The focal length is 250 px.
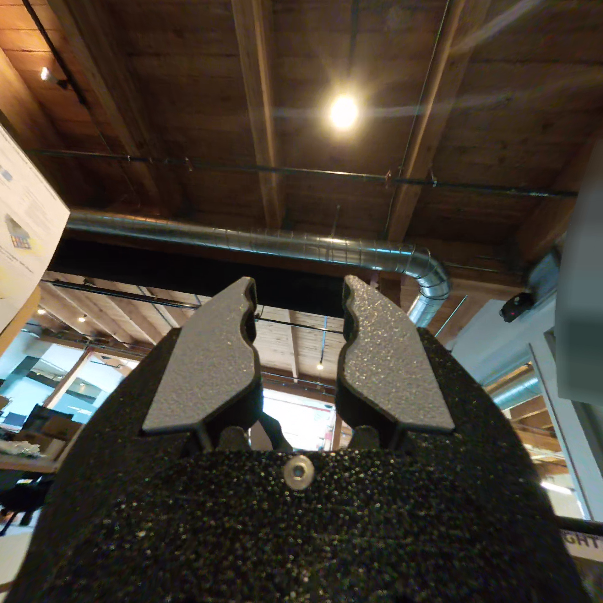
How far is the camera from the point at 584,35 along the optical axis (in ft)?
4.823

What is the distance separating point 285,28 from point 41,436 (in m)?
3.435

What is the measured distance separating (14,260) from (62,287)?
232.95 inches

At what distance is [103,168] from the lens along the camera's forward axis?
297.6 cm

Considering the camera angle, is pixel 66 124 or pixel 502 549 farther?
pixel 66 124

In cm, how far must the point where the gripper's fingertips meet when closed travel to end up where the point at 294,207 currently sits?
290.7

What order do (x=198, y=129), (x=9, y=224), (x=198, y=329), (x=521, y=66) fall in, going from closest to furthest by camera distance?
(x=198, y=329) < (x=9, y=224) < (x=521, y=66) < (x=198, y=129)

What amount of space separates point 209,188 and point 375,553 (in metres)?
3.298

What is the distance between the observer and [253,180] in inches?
105.29

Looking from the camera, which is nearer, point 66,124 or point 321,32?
point 321,32

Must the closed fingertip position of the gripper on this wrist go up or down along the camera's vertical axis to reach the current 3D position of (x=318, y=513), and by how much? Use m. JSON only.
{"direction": "down", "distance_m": 0.047}

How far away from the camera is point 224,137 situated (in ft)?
7.899

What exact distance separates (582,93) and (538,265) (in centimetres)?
121.9

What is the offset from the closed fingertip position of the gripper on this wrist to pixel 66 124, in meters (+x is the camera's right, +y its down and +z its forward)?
(-2.475, -1.853, 2.523)

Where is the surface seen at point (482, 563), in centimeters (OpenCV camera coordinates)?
(2.8, 4.1, 4.0)

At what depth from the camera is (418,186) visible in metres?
2.054

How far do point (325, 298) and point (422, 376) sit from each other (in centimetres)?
262.8

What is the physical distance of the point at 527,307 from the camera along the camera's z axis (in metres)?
2.204

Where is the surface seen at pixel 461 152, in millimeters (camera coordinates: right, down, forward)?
(1304, -1209, 2057)

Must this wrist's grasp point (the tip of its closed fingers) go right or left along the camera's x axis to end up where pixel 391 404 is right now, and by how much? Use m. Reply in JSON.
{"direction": "right", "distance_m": 0.024}

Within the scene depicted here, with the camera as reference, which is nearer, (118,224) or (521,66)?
(521,66)

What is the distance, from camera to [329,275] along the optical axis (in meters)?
2.809

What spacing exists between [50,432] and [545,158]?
4485 mm

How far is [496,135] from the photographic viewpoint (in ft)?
6.297

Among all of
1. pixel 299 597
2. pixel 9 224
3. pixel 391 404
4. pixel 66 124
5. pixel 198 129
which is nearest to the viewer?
pixel 299 597

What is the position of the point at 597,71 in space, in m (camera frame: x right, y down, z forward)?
(1.827, -1.417, 1.560)

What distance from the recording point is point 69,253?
10.116 feet
